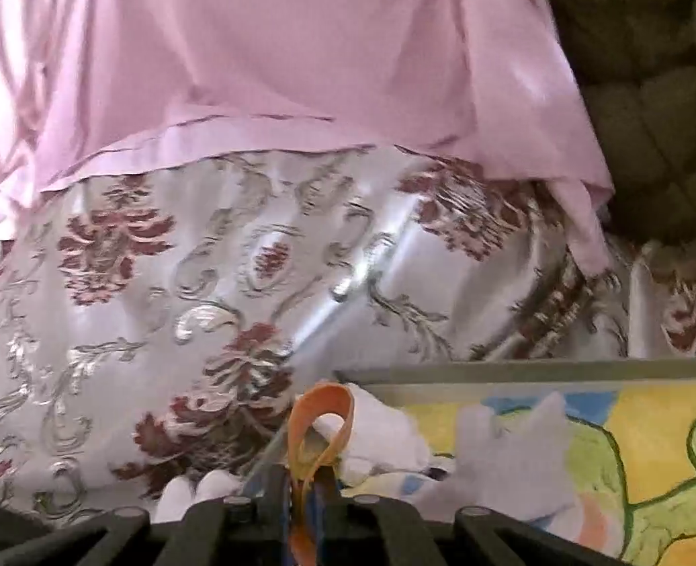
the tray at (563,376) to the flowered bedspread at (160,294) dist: 34.2 centimeters
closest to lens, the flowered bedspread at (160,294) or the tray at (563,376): The tray
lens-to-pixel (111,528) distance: 7.1 centimeters
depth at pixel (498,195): 47.3 centimeters
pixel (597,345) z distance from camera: 40.0 centimeters
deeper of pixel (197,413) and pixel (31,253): Pixel (31,253)
